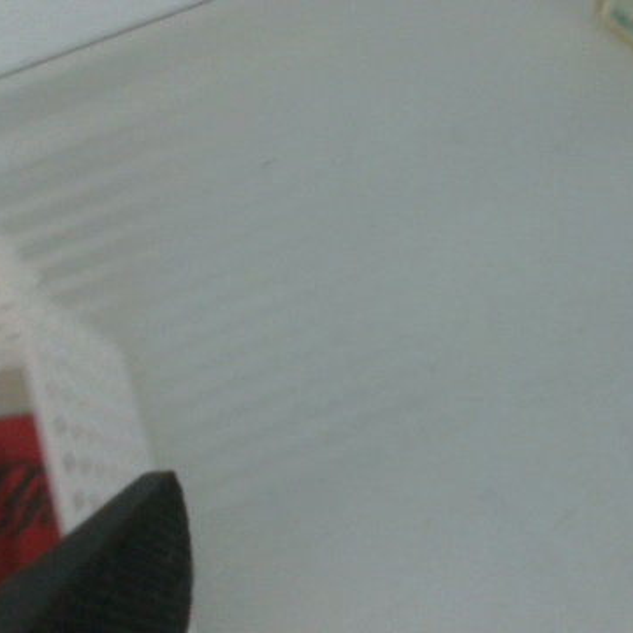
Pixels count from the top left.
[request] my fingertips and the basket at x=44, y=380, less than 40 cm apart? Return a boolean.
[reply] true
